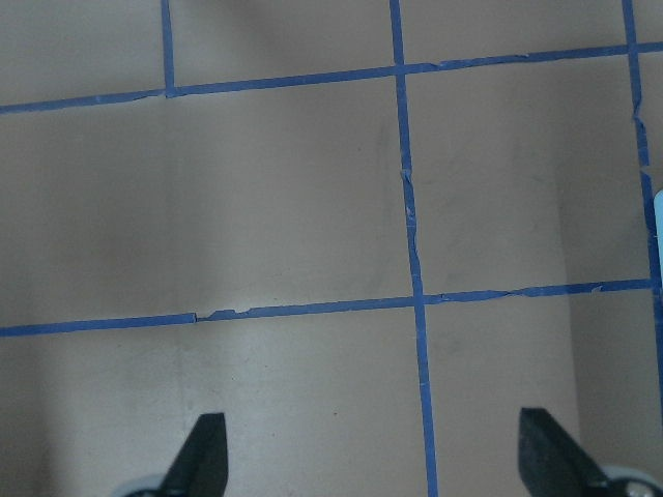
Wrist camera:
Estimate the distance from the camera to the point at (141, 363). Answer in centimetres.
Its depth is about 50.4 centimeters.
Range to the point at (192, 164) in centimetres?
Somewhere near 50.5 centimeters.
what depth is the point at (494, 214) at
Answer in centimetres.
Around 48.8 centimeters.
